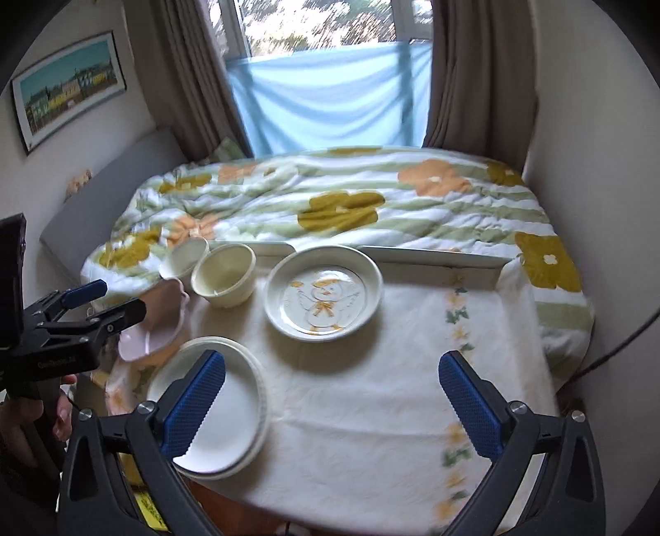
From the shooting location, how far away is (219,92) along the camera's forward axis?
1206mm

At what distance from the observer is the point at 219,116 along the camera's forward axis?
1338 mm

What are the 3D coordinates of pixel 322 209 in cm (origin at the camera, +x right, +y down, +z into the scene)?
(-3.1, -26.2, 90.6)

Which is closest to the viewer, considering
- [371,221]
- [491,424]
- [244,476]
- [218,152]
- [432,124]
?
[491,424]

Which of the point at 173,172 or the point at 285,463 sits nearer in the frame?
the point at 285,463

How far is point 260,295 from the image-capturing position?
16.79 inches

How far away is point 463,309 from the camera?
0.353 m

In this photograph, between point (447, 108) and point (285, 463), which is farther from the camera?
point (447, 108)

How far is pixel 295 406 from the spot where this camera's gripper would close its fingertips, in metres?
0.215

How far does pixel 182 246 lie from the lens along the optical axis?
48.7 cm

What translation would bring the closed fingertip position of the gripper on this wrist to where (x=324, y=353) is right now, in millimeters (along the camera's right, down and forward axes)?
(-9, 64, 214)

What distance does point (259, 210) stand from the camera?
98.2 cm

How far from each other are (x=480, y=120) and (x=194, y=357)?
5.458ft

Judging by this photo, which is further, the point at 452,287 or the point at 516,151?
the point at 516,151

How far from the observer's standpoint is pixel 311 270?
44.5cm

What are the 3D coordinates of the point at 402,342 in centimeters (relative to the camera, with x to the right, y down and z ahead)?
(10.1, 8.6, 33.7)

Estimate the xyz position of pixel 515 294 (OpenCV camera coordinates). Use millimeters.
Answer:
(282, 21, 312)

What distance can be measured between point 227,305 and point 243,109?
1.640m

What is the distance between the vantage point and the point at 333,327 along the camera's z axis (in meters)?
0.368

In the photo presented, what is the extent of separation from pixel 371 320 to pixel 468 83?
1.435 m

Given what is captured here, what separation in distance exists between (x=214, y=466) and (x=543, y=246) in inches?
40.31

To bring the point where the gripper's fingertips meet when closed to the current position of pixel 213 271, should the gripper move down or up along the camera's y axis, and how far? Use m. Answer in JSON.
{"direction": "up", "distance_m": 0.053}

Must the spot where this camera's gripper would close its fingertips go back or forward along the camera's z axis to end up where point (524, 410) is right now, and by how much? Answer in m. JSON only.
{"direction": "back", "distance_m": 0.071}

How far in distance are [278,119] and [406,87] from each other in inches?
34.23

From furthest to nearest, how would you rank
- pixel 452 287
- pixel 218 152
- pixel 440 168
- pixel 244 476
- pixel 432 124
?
1. pixel 218 152
2. pixel 432 124
3. pixel 440 168
4. pixel 452 287
5. pixel 244 476

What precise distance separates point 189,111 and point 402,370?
1.951 m

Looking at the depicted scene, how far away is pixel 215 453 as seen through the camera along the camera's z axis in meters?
0.253
